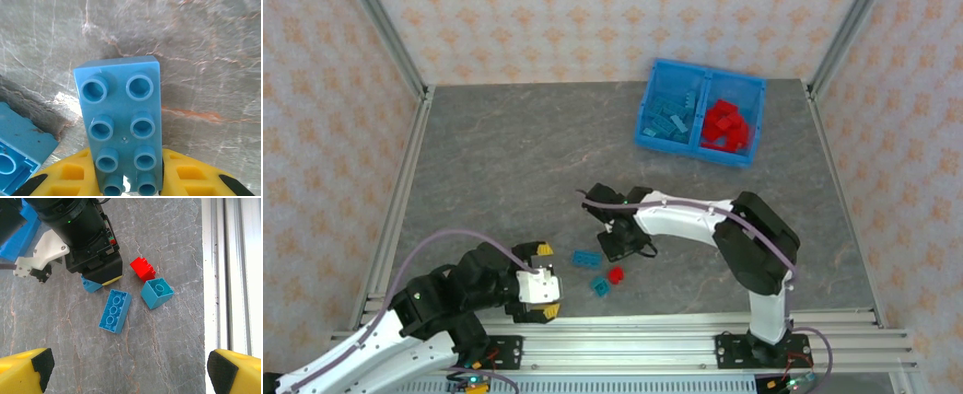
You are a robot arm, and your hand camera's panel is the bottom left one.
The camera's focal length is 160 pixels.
Relative to where the gripper currently aims, the red brick at x=142, y=270 lies 1.8 cm to the right and 0.3 cm up.
Compared with the jaws, the square blue brick at x=157, y=293 is off to the right.
For the fingers to line up with the long blue brick at x=115, y=311, the hand should shift 2.5 cm to the left.
Relative to the camera, the red brick at x=142, y=270 sits at a depth of 23.8 cm.
Along where the gripper points, the separation between its tips and the long blue brick at x=115, y=311 is 15.4 cm.
The approach-axis offset between the TCP and the square blue brick at x=157, y=293 is 14.0 cm.
